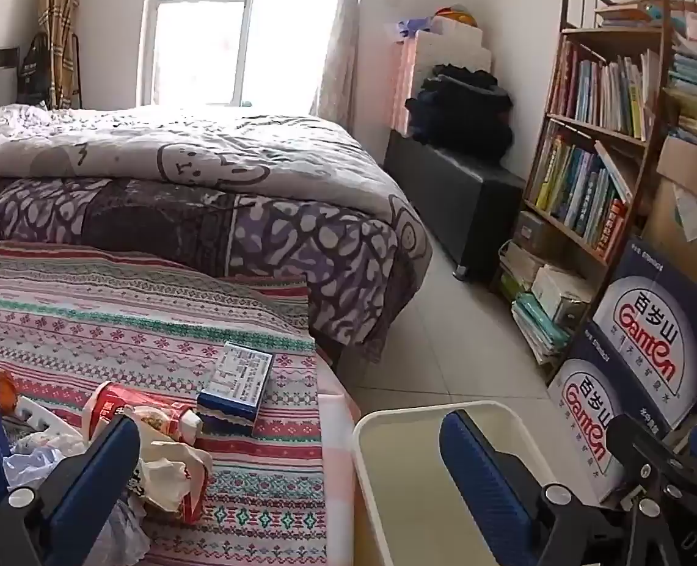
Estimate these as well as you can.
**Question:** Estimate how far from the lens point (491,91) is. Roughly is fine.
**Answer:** I'd estimate 1.6 metres.

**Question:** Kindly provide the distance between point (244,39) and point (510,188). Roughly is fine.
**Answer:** 2.0 metres

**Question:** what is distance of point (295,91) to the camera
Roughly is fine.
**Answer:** That's 2.4 metres.

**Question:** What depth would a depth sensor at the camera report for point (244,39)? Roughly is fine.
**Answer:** Point (244,39) sits about 2.1 metres away.

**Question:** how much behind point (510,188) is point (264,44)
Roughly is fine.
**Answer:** 1.0 metres, approximately.

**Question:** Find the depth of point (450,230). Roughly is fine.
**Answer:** It's roughly 1.4 metres from the lens.

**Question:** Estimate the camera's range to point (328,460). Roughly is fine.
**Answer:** 0.3 metres from the camera.

